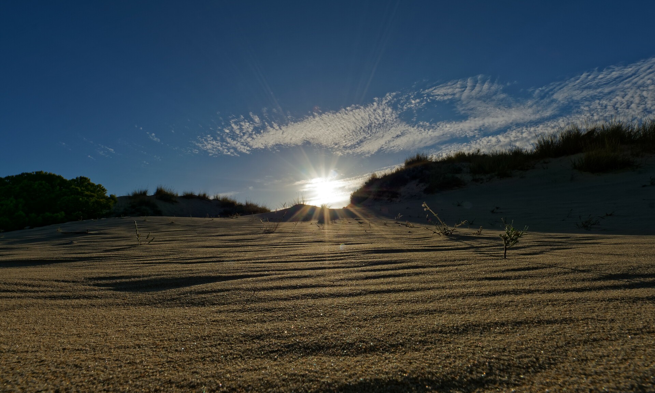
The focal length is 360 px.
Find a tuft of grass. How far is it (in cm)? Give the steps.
Position in the image: (510, 236)
Opposite edges: (502, 258), (513, 221)
Size in the image = √((513 − 502)² + (258 − 221)²) = 39 px
Physical size ≈ 17.2 cm
Distance = focal length × physical size ÷ size in the image = 360 × 17.2 ÷ 39 = 158.8 cm
